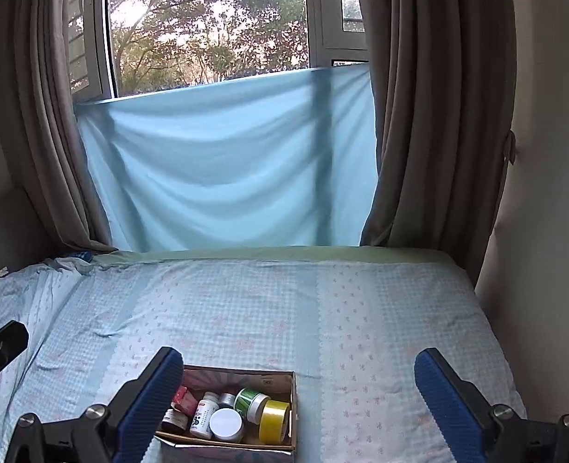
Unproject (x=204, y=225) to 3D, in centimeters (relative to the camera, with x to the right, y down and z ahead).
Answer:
(-36.7, -3.3, 127.3)

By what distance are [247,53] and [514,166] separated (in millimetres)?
1017

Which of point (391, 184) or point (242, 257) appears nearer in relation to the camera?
point (391, 184)

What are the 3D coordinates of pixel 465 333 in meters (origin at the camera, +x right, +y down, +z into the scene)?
(0.502, 0.267, 0.635)

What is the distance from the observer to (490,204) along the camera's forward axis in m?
0.80

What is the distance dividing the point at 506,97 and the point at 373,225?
690mm

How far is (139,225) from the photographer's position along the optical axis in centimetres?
131.2

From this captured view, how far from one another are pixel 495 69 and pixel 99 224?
5.714 ft

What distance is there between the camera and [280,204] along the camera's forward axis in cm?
119.2

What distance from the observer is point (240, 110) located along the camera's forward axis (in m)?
1.00

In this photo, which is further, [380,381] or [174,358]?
[380,381]

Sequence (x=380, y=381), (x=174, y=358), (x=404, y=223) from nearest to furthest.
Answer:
(x=174, y=358) → (x=380, y=381) → (x=404, y=223)

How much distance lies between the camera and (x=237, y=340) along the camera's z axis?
0.71 m

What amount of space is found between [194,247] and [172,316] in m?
0.58

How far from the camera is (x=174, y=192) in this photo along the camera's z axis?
1199 mm

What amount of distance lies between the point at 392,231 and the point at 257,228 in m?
0.58

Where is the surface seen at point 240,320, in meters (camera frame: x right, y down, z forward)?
(-0.126, 0.248, 0.768)

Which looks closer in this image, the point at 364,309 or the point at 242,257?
the point at 364,309

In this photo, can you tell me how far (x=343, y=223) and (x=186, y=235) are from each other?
0.73 m

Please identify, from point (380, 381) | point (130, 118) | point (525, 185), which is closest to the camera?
point (380, 381)

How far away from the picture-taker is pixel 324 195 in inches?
45.55

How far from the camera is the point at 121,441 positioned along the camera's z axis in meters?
0.06

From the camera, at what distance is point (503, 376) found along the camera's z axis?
494mm
